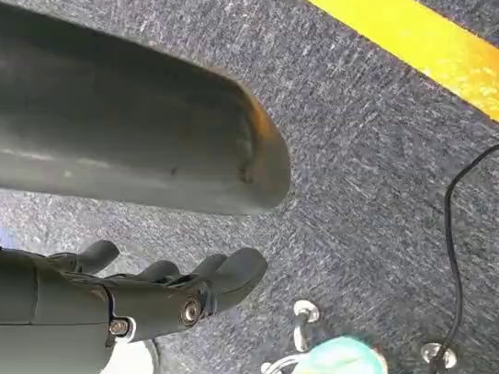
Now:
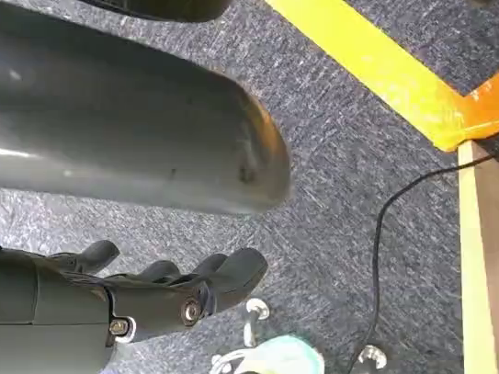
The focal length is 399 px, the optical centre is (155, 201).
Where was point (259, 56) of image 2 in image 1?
[287, 45]
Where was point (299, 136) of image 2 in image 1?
[336, 124]
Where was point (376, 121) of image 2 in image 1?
[421, 100]
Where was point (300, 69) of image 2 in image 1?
[331, 54]
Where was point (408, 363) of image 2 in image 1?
[482, 360]
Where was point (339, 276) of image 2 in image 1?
[393, 269]
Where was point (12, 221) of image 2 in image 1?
[46, 239]
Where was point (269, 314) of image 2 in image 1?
[319, 316]
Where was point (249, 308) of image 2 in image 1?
[297, 310]
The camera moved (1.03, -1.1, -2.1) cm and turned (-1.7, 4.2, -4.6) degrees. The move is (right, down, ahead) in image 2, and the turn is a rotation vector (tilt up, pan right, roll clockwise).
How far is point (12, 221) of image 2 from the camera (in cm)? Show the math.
Match in image 1: (46, 239)
Lens distortion: small
With the camera's turn undone = (46, 239) rotated by (1.7, -4.2, 4.6) degrees = (12, 218)
Parallax in y = 218 - 221 = -3 px, too small to triangulate
Depth by eye ~ 129.0 cm
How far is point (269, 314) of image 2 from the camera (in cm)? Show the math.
Match in image 1: (319, 316)
Lens distortion: small
With the camera's turn undone = (319, 316) rotated by (1.7, -4.2, 4.6) degrees = (276, 312)
Parallax in x = 276 - 269 = 7 px, too small to triangulate
Depth by eye ~ 88.4 cm
